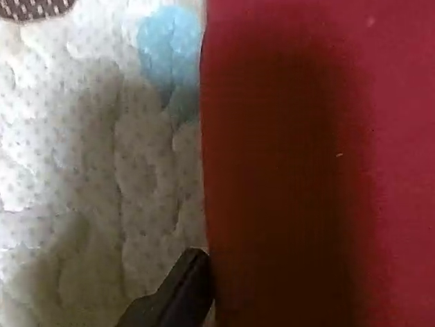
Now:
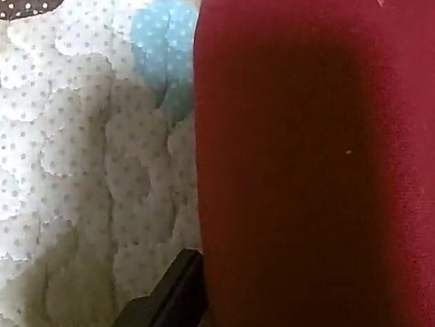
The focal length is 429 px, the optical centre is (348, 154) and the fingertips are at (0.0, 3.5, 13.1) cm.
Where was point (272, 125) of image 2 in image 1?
[268, 131]
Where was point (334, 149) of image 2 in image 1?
[328, 155]
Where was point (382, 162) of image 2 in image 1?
[373, 168]
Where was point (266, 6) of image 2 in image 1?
[264, 22]
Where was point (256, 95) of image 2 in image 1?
[255, 104]
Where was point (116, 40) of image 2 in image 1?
[123, 45]
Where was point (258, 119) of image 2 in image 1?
[256, 125]
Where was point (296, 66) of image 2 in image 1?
[291, 78]
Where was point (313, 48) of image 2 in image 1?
[309, 63]
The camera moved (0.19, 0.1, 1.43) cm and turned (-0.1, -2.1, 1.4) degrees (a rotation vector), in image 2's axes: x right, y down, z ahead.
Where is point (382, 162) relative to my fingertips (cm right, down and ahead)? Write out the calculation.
Same point in image 1: (373, 168)
Lens distortion: small
Without the rotation = (373, 168) rotated by (0.1, 2.1, -1.4) degrees = (389, 166)
Shift in x = 389 − 382 = 7 px, too small to triangulate
Estimated depth ≈ 11.5 cm
Right of the camera = (x − centre x) × depth / focal length = (382 − 348) × 11.5 / 429 = 0.9 cm
Down from the camera = (y − centre y) × depth / focal length = (162 − 154) × 11.5 / 429 = 0.2 cm
From the fingertips = (right, down, depth) − fingertips = (0.9, 0.2, 11.5) − (0.0, 3.5, 13.1) = (0.9, -3.3, -1.6) cm
Is that point where the fingertips would close? no
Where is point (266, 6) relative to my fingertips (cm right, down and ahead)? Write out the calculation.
Same point in image 1: (264, 22)
Lens distortion: too large to triangulate
Estimated depth ≈ 12.5 cm
Right of the camera ≈ -2.5 cm
Down from the camera ≈ -4.6 cm
From the fingertips = (right, down, depth) − fingertips = (-2.5, -4.6, 12.5) − (0.0, 3.5, 13.1) = (-2.5, -8.1, -0.6) cm
Is that point where the fingertips would close? no
